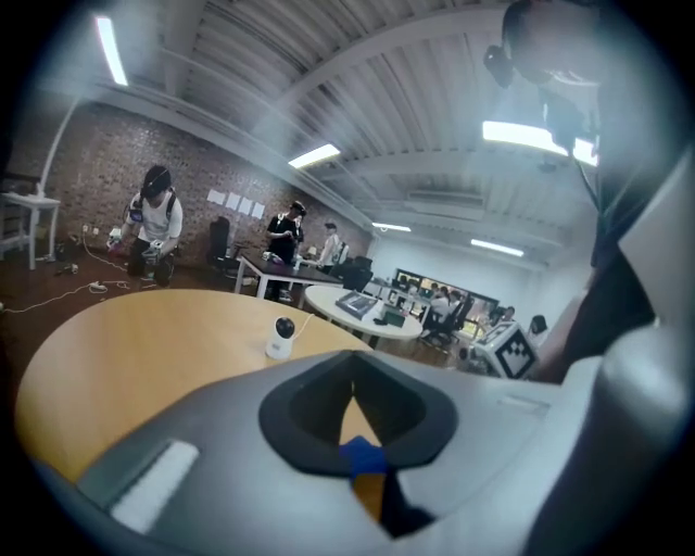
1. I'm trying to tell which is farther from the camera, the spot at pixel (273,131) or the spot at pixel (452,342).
The spot at pixel (452,342)
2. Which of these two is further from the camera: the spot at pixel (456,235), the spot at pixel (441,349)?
The spot at pixel (456,235)
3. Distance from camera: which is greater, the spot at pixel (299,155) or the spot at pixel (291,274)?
The spot at pixel (299,155)
